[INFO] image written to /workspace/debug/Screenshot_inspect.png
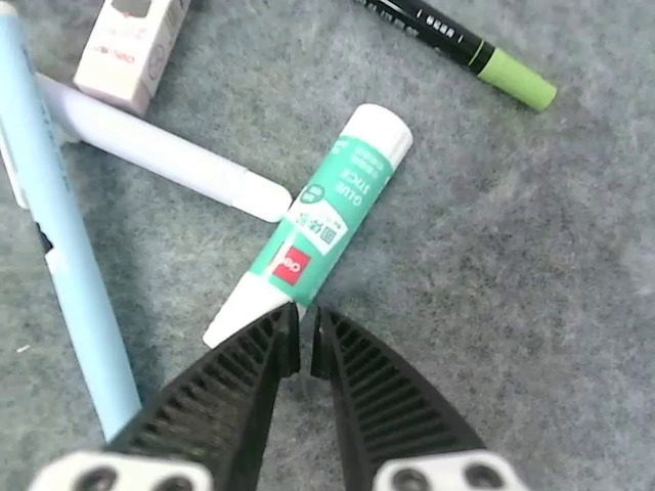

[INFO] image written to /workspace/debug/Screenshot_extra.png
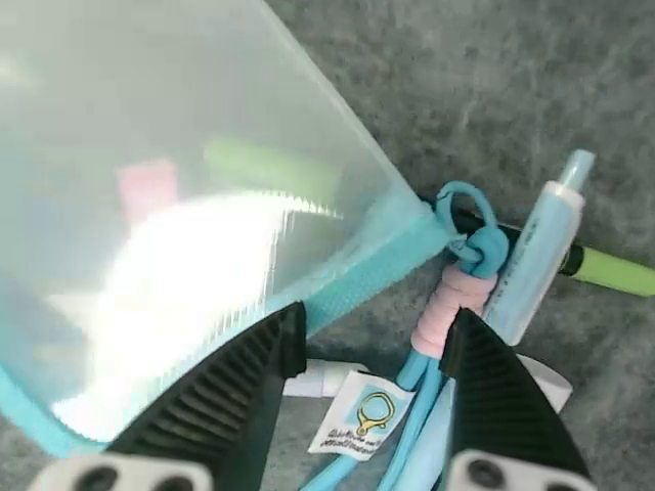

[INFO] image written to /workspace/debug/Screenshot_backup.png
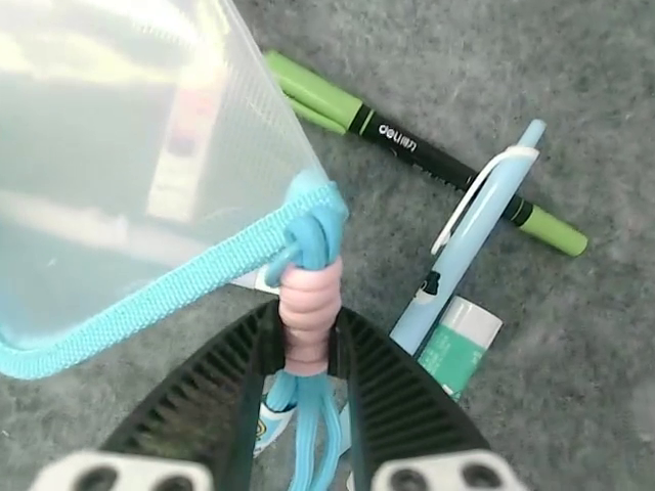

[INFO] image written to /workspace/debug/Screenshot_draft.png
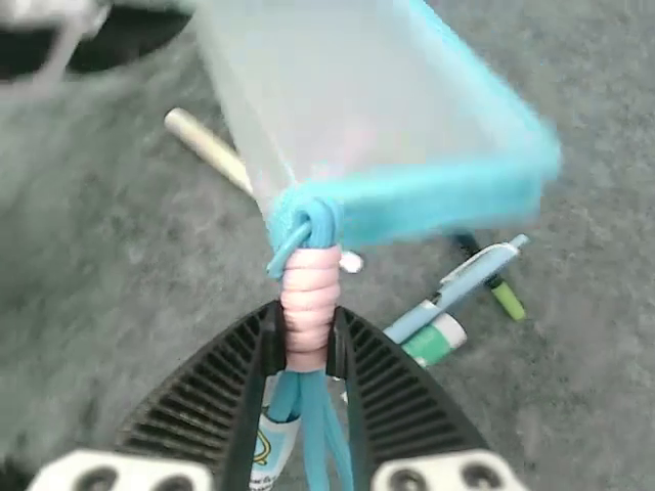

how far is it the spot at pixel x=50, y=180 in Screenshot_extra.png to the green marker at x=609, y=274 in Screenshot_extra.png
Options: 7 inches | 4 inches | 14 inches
7 inches
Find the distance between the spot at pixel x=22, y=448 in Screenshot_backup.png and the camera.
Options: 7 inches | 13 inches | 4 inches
7 inches
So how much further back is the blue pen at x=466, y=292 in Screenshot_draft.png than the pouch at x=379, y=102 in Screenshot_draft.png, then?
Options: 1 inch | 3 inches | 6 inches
3 inches
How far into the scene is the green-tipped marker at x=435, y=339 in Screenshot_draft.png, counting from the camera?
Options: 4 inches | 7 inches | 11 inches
11 inches
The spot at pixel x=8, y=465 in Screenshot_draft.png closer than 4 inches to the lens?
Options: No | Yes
No
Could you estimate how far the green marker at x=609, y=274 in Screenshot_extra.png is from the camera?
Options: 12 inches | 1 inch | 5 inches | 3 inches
5 inches
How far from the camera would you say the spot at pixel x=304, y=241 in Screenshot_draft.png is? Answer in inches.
5 inches
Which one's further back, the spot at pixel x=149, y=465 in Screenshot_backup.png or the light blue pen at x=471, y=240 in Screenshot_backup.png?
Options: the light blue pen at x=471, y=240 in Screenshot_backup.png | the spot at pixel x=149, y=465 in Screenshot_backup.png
the light blue pen at x=471, y=240 in Screenshot_backup.png
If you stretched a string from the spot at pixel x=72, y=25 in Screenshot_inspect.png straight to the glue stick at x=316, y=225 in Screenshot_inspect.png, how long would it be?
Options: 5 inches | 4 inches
4 inches
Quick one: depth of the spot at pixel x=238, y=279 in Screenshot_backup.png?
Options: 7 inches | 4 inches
7 inches
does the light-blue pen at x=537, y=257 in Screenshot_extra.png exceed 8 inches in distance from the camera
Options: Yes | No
No
